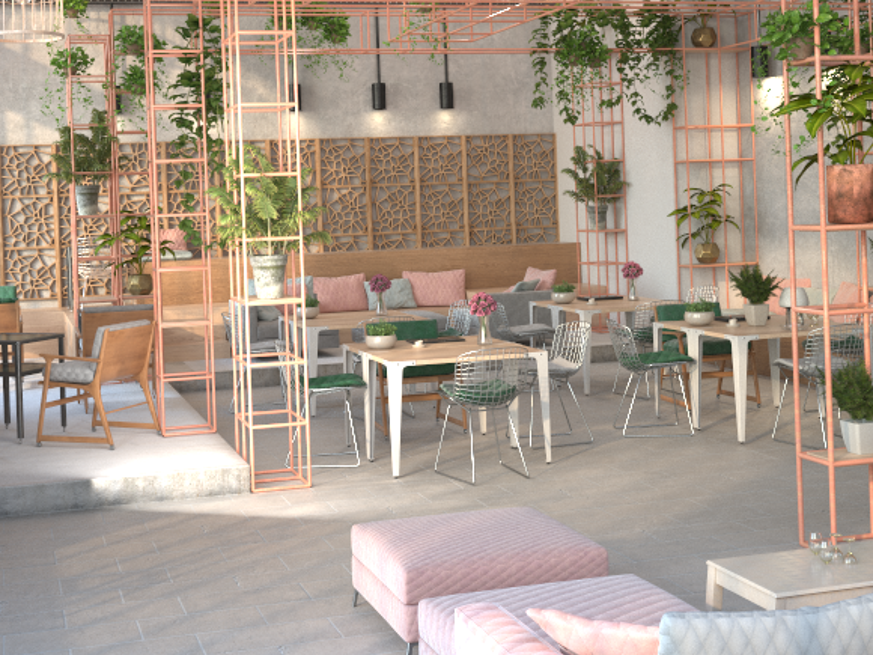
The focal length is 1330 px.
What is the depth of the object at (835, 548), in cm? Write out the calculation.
Edge pixels: (809, 548), (854, 549)
Actual size: about 18.3 cm
Size in the image = sqrt((854 - 809)^2 + (549 - 548)^2) = 45 px
Distance from the camera = focal length * actual size / size in the image = 1330 * 18.3 / 45 = 540.9 cm
